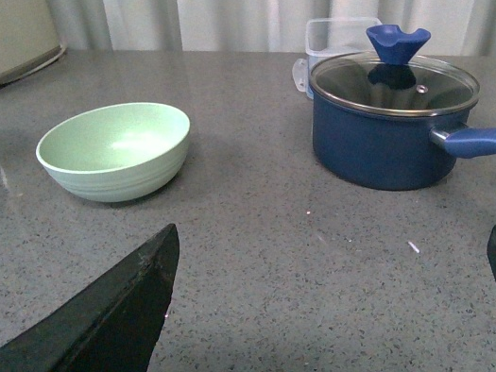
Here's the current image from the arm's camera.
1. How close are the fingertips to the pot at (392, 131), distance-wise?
0.247 meters
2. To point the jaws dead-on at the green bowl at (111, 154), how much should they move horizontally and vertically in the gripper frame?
0.208 meters left, 0.137 meters down
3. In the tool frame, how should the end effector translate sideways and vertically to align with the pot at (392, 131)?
0.077 meters right, 0.082 meters down
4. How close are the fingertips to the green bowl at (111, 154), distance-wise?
0.368 meters
